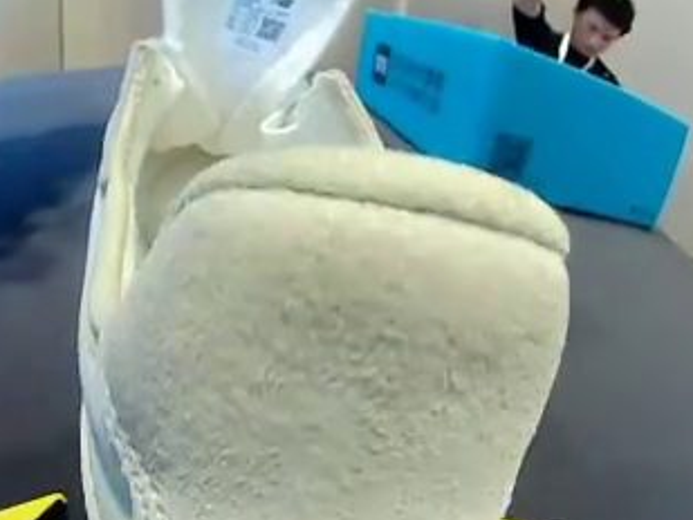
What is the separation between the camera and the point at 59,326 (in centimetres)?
17.6

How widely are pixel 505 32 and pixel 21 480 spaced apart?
2.01 meters

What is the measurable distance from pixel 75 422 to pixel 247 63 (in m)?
0.14

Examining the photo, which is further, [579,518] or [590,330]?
[590,330]

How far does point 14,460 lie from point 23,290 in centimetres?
10.4

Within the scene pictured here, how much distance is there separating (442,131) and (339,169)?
0.42m

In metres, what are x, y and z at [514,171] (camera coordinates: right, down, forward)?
(0.156, -0.084, 0.412)

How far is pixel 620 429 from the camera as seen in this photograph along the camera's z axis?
7.65 inches

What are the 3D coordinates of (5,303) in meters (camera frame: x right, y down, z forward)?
(-0.158, 0.016, 0.179)

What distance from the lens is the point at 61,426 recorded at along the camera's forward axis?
0.437ft

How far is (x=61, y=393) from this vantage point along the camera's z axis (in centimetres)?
14.6

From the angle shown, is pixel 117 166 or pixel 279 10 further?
pixel 279 10

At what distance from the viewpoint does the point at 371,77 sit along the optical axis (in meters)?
0.62

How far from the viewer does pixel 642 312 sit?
1.004 feet

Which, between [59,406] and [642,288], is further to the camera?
[642,288]

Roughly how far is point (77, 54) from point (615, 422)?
2.01 metres

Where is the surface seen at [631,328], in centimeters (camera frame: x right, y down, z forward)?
(19.9, 3.7, 28.1)

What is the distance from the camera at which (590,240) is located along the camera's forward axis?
397 mm

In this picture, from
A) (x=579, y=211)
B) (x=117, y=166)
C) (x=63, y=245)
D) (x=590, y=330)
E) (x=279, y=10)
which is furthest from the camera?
(x=579, y=211)

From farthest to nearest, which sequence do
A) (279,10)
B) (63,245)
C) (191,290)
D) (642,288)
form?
(642,288)
(63,245)
(279,10)
(191,290)

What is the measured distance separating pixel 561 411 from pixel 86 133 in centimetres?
45.0

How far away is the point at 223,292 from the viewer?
4.8 centimetres

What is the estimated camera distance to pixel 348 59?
1.68m
